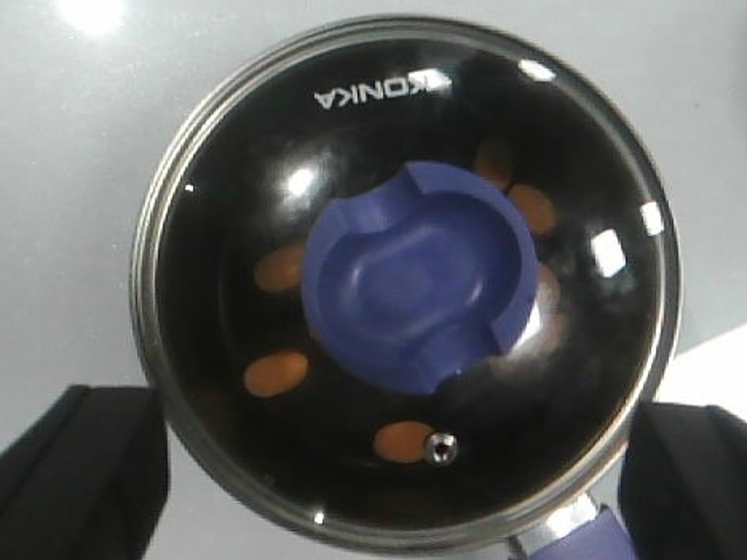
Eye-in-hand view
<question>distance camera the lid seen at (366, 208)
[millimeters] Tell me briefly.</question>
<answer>The distance between the lens and the lid seen at (366, 208) is 204 mm.</answer>
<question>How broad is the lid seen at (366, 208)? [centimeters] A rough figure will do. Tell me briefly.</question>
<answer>The width across the lid seen at (366, 208) works out to 17 cm.</answer>
